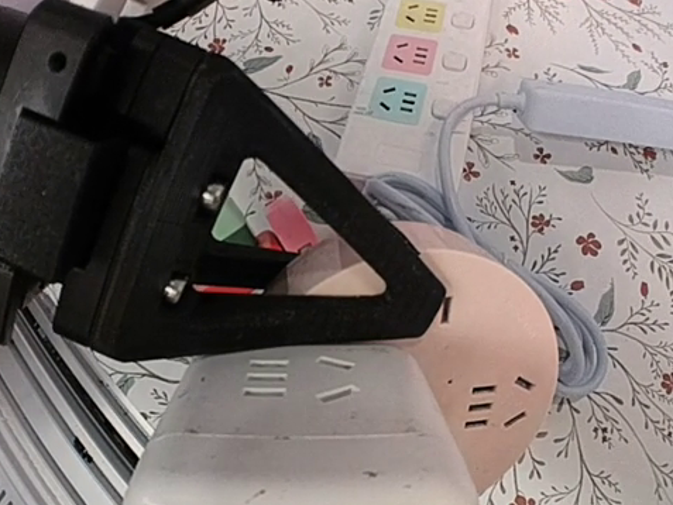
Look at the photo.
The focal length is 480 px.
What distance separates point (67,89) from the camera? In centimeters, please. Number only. 6
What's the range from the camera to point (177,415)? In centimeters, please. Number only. 8
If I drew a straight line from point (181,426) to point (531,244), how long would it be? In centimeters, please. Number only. 26
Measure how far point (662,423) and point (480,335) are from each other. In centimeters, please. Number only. 22
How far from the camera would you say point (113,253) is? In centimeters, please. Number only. 9
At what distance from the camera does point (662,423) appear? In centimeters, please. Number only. 24
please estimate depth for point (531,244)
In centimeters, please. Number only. 29
